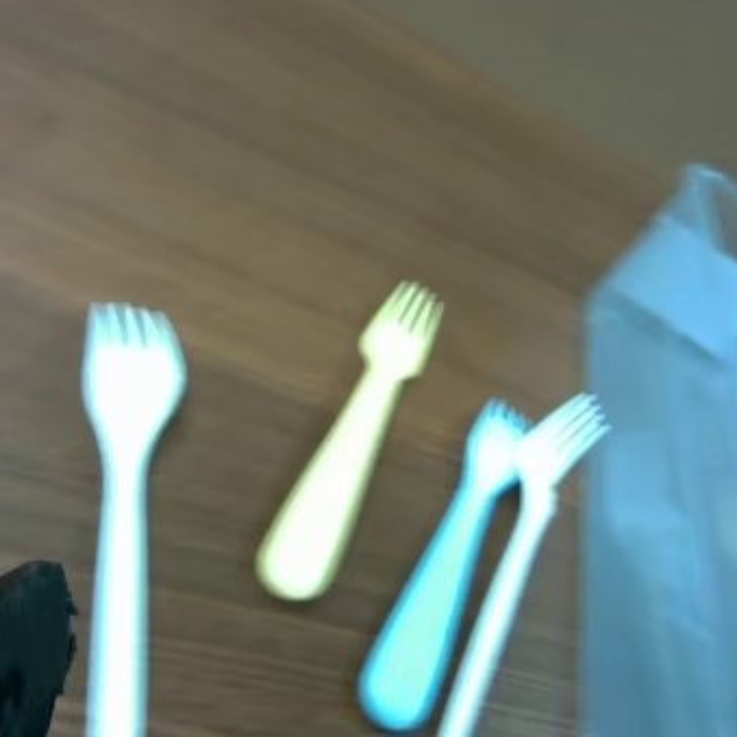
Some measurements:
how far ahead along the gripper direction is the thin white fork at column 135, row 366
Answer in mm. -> 131
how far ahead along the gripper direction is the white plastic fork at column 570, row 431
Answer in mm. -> 209
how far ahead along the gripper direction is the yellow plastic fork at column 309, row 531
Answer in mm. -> 111
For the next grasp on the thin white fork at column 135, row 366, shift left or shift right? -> left
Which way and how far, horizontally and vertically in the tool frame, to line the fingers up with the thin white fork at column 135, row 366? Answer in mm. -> 88 to the left, 34 down
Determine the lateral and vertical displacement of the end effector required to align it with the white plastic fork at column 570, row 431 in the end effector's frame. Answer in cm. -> 7.6 to the right, 10.9 down
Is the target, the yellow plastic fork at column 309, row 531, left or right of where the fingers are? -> left
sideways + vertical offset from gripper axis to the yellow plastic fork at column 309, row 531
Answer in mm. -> 32 to the left, 85 down
